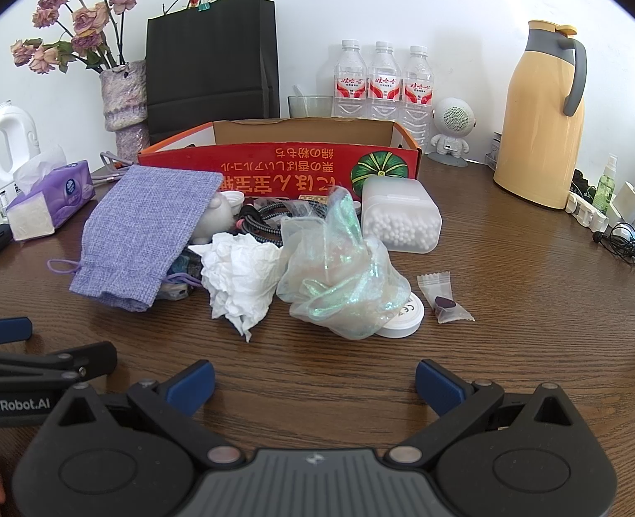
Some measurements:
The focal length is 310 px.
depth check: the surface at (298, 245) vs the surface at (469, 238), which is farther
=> The surface at (469, 238).
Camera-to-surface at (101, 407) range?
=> 6 cm.
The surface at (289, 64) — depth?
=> 54 cm.
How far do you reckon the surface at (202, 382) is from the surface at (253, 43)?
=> 53 cm.
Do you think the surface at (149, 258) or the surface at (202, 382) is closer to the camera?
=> The surface at (202, 382).
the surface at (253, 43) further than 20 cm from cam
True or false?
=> True.
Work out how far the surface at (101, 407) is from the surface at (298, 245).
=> 12 cm.
